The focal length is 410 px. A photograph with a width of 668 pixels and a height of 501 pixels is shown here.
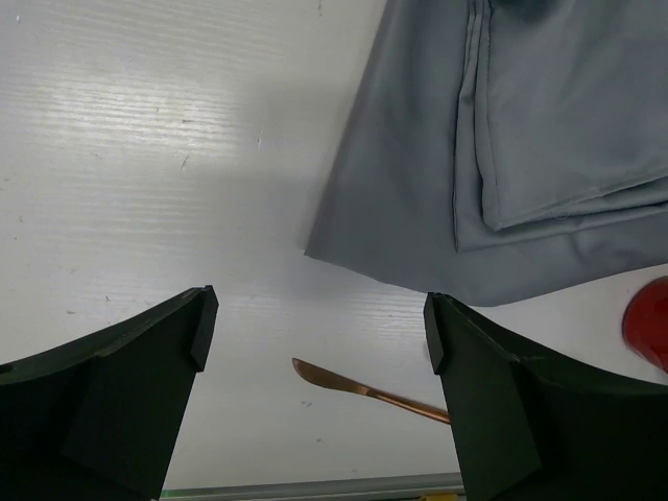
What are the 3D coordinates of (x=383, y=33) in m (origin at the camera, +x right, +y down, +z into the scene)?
(0.032, -0.141, 0.261)

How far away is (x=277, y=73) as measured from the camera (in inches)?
10.26

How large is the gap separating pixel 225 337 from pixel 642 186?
1.151 ft

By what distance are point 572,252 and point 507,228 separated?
0.07 m

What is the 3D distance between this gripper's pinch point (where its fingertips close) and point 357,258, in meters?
0.15

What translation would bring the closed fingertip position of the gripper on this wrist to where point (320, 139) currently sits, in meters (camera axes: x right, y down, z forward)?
(-0.003, -0.094, 0.126)

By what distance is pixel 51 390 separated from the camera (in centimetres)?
7.0

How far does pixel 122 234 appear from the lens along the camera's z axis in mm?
272

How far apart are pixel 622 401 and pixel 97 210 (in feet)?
0.95

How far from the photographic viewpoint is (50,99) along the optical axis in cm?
24.2

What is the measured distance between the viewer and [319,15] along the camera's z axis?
0.26 m

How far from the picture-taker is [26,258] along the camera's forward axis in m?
0.27

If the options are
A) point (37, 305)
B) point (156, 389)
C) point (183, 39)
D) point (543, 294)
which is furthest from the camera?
point (543, 294)

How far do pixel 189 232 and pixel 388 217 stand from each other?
13.9 centimetres

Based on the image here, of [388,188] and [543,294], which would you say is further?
[543,294]

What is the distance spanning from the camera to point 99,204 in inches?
10.38

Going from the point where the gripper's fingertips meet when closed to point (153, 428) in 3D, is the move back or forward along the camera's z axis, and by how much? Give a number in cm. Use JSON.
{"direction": "back", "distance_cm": 4.1}

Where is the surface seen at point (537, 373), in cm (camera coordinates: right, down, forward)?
(3.8, 2.2, 7.6)

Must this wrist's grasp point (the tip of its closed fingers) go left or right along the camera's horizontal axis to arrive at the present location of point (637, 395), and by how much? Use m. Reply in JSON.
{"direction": "right", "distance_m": 0.043}

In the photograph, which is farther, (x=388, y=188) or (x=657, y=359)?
(x=657, y=359)

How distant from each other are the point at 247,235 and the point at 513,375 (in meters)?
0.23

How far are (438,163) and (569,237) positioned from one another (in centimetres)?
12.9

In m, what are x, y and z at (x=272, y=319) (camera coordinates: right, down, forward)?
(-0.046, 0.050, 0.311)

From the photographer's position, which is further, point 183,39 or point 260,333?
point 260,333

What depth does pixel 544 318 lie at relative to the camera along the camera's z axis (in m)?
0.36

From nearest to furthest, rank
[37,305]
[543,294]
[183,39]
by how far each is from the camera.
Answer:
[183,39] < [37,305] < [543,294]

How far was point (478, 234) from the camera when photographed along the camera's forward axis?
310mm
